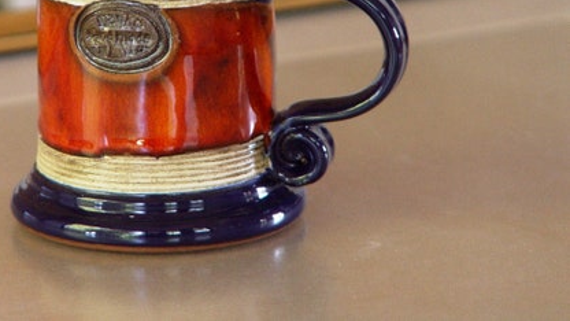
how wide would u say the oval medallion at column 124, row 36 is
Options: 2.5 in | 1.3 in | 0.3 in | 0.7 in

1.3 in

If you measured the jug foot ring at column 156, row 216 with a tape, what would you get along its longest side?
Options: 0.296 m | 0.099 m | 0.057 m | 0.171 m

0.099 m

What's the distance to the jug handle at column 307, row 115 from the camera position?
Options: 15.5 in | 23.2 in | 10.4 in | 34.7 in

34.7 in

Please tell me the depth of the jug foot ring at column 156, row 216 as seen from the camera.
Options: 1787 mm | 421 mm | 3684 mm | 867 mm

867 mm

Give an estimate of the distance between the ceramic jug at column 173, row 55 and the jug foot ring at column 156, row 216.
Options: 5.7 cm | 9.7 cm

5.7 cm

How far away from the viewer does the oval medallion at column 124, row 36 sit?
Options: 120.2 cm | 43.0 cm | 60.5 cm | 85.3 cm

85.3 cm

